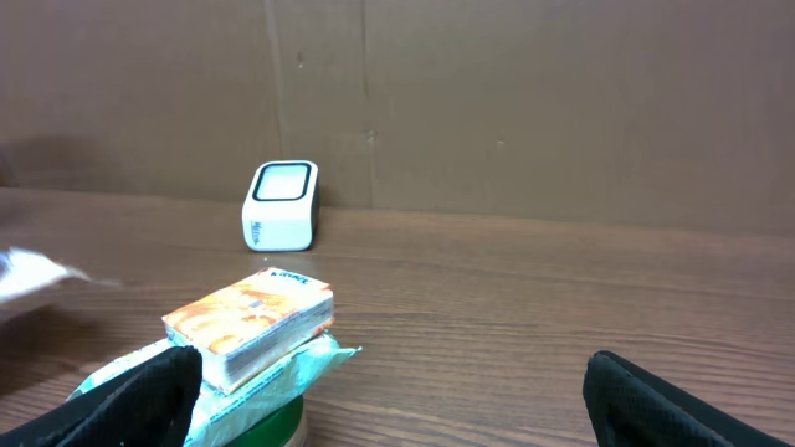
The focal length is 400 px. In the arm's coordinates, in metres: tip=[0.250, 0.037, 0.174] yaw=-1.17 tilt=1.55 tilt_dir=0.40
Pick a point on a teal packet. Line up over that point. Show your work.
Teal packet: pixel (227, 414)
Where the gripper would land: below the image
Gap right in the image ≈ -0.078 m
Gap up in the image ≈ 0.056 m
Image right, in the arm's axes = (cos(yaw), sin(yaw)) = (cos(-1.17), sin(-1.17)) = (0.390, -0.921)
Image up, in the arm's axes = (-sin(yaw), cos(yaw)) = (0.921, 0.390)
Move = gap right × image right + gap up × image up = -0.078 × (0.390, -0.921) + 0.056 × (0.921, 0.390) = (0.021, 0.094) m
Target = tip + move = (0.250, 0.037) + (0.021, 0.094) = (0.271, 0.131) m
Length of the move = √(0.021² + 0.094²) = 0.096 m
Lined up already (within 0.02 m)? 0.096 ≥ 0.02, so no
